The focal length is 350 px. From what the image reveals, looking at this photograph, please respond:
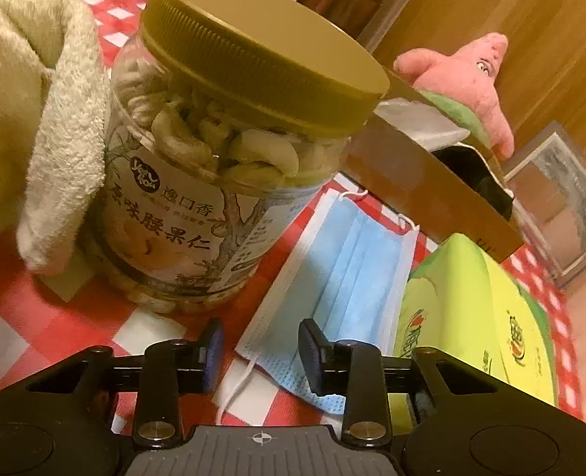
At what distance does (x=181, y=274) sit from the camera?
0.138 metres

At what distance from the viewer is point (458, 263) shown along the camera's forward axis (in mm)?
172

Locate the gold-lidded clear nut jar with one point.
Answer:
(214, 149)

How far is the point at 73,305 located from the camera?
0.451ft

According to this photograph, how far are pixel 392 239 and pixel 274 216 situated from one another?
0.612ft

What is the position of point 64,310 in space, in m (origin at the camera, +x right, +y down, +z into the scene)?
(-0.101, 0.032, 0.134)

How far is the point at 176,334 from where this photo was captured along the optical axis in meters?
0.157

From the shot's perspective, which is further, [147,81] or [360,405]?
[147,81]

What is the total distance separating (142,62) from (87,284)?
0.350ft

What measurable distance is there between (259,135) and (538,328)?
0.589ft

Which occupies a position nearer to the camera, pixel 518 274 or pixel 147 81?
pixel 147 81

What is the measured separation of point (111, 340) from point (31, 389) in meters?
0.083

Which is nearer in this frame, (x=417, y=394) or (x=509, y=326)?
(x=417, y=394)

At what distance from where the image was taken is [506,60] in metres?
0.495

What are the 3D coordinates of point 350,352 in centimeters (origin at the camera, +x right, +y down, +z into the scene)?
(1.6, 3.1, 9.5)

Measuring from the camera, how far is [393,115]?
1.135 ft

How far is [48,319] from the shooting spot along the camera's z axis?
127 mm

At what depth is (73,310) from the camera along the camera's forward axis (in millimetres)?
136
